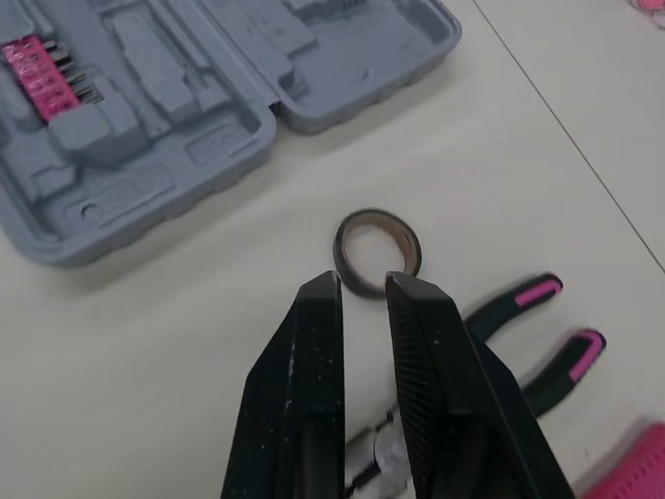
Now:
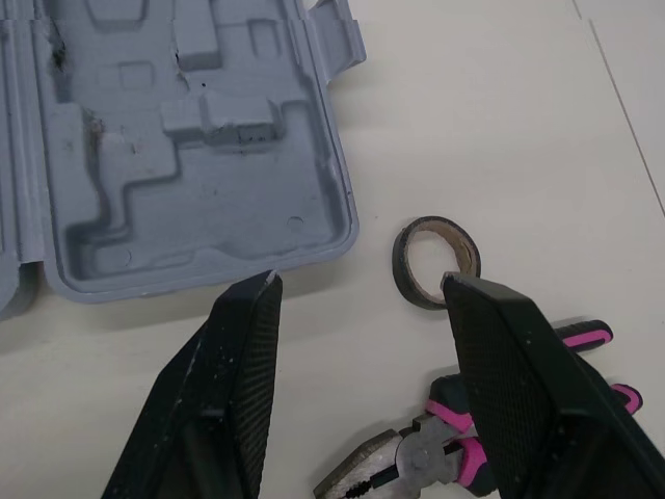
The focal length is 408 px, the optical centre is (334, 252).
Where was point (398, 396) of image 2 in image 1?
[367, 392]
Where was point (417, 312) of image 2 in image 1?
[369, 305]
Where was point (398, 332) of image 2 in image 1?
[354, 329]
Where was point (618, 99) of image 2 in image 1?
[521, 65]
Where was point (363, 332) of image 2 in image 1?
hidden
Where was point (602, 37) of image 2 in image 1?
[492, 14]
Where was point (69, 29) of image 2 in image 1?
out of view
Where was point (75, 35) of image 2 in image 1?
out of view
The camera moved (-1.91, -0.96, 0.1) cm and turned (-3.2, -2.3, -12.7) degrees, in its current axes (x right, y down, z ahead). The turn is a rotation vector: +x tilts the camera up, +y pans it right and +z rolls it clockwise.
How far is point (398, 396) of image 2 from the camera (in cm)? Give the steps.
In image 1: (367, 392)
Lens distortion: small
Without the rotation = (367, 392) rotated by (3.2, 2.3, 12.7) degrees = (354, 373)
Shift in x = 354 - 398 = -44 px
Pixels from centre = 354 - 334 = 20 px
Depth = (focal length * move right - pixels from centre * move ahead) / shift = (408 * (-1.91) - 20 * 0.1) / (-44) = (-779.28 - 2) / (-44) = -781.28 / (-44) = 17.8 cm
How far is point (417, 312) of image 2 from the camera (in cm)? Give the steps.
In image 1: (369, 305)
Lens distortion: small
Without the rotation = (369, 305) rotated by (3.2, 2.3, 12.7) degrees = (375, 290)
Shift in x = 375 - 417 = -42 px
Pixels from centre = 375 - 334 = 41 px
Depth = (focal length * move right - pixels from centre * move ahead) / shift = (408 * (-1.91) - 41 * 0.1) / (-42) = (-779.28 - 4.1) / (-42) = -783.38 / (-42) = 18.7 cm
